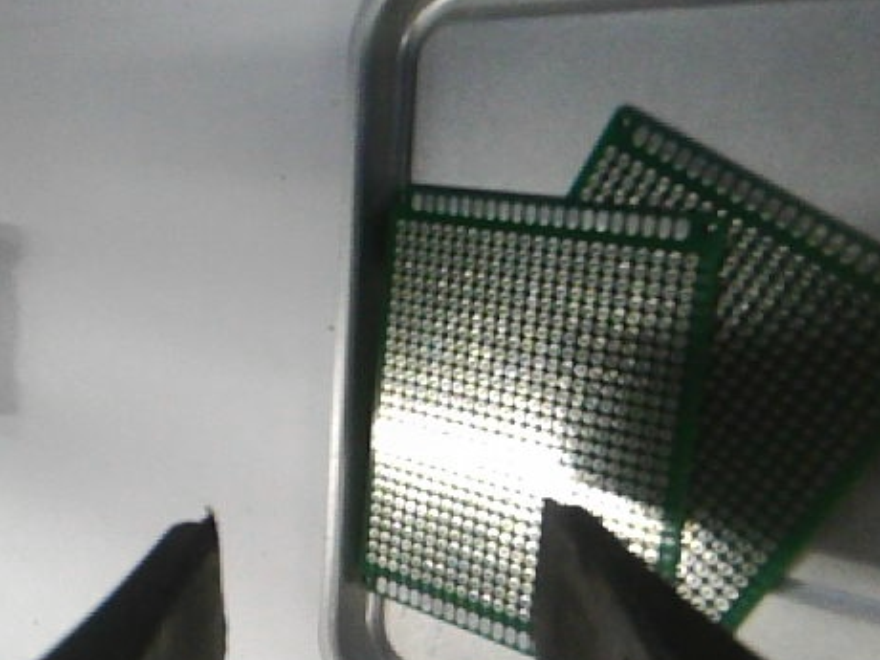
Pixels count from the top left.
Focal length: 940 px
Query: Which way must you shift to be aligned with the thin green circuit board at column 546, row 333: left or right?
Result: right
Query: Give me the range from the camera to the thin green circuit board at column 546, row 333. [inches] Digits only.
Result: 6.3
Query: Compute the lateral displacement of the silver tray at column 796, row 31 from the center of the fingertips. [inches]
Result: right 2.3
